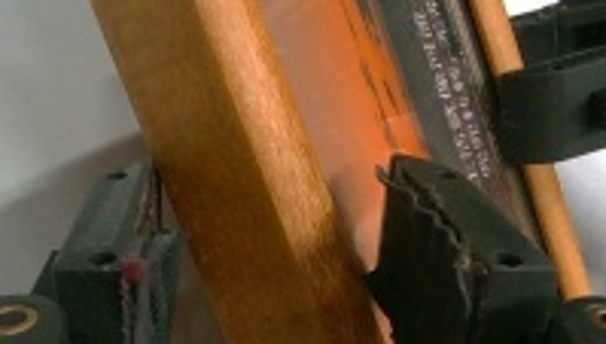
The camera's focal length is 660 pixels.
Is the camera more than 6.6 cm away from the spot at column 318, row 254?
Yes.
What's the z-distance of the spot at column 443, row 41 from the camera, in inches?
6.4 in.
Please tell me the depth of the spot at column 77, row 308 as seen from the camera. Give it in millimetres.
71 mm.
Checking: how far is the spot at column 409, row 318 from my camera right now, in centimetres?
9.1 cm.
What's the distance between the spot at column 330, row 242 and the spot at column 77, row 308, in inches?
1.4 in.
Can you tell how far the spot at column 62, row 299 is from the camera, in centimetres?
7.1 cm.
